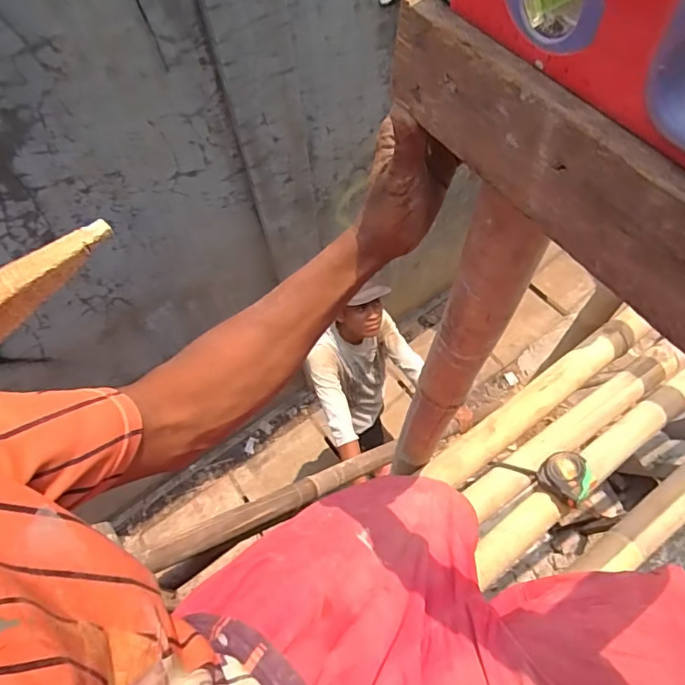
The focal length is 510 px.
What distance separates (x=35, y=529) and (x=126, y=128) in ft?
4.441

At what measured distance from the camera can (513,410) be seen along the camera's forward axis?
2.773 ft

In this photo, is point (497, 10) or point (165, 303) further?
point (165, 303)

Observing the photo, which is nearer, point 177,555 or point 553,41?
point 553,41

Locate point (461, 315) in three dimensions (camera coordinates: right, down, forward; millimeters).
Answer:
(103, -24, 438)

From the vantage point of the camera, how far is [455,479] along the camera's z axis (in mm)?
794

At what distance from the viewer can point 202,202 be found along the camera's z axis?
172.5cm

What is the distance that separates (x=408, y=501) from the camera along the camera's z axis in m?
0.651

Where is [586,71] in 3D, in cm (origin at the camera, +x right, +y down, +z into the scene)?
(9.9, -11.0, 20.5)

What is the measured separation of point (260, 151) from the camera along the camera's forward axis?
5.578 feet

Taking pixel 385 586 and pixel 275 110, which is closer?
pixel 385 586

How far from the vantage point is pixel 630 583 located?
1.433ft

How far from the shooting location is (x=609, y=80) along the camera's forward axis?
7.76 inches

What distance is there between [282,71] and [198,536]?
4.383 feet

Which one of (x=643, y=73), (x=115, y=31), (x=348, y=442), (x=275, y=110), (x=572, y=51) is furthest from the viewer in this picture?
(x=348, y=442)

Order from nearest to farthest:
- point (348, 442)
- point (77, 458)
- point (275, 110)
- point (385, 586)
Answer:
point (77, 458) < point (385, 586) < point (275, 110) < point (348, 442)

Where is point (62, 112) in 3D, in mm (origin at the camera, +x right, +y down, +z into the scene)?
(-690, -566, 1251)

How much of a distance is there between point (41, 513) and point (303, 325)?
0.688 feet

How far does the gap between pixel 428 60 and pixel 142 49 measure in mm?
1276

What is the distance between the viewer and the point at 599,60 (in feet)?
0.647

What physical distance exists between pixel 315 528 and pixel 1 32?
119.7 cm

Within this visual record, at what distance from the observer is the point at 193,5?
1.262m

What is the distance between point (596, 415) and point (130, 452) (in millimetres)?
755
